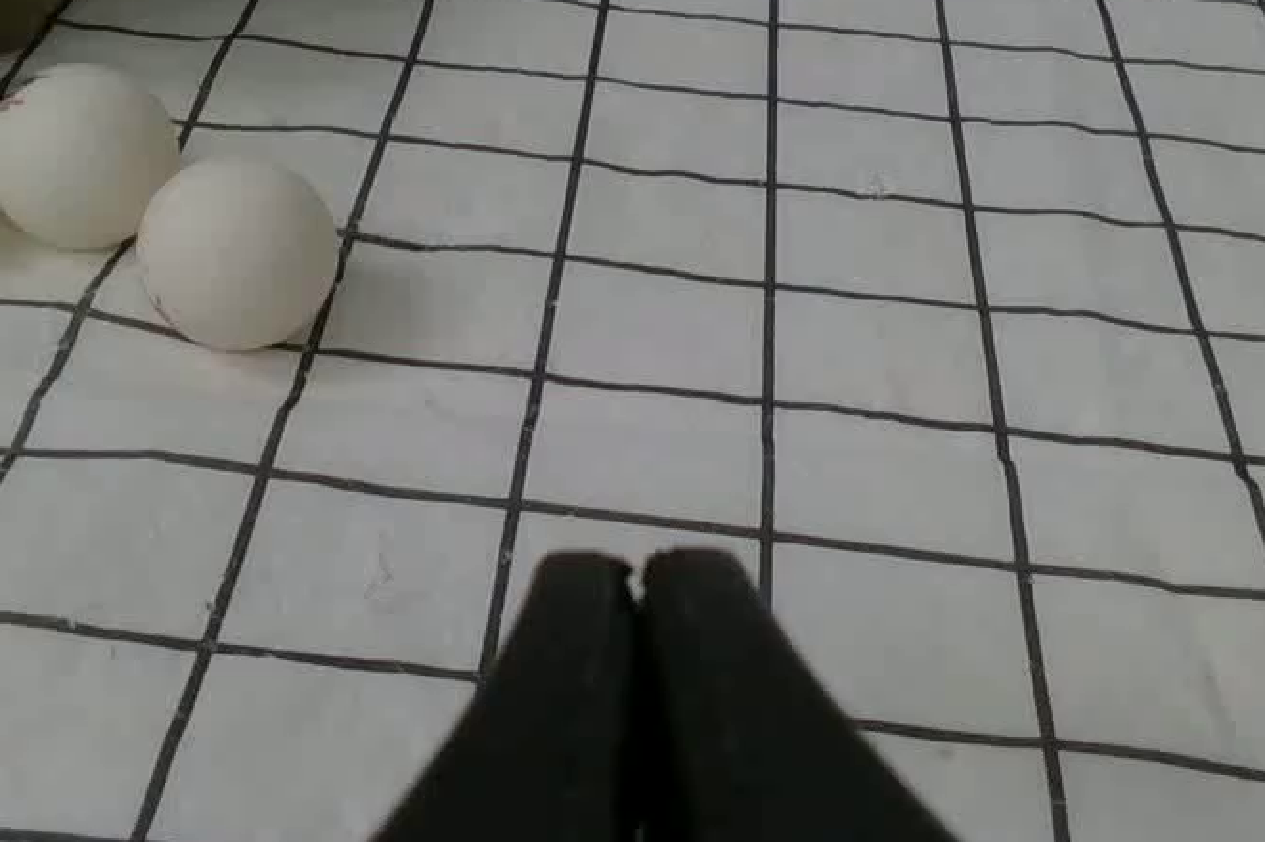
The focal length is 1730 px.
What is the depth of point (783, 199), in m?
0.42
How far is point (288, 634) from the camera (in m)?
0.30
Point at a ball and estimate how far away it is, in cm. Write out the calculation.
Position in the image: (236, 232)
Opposite edges: (148, 209), (324, 298)
Span in the image = sqrt((324 - 148)^2 + (298 - 209)^2) = 197 px
True span ≈ 3.9 cm
Distance = focal length * true span / span in the image = 1730 * 3.9 / 197 = 34.2 cm
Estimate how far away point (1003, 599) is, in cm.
31.8
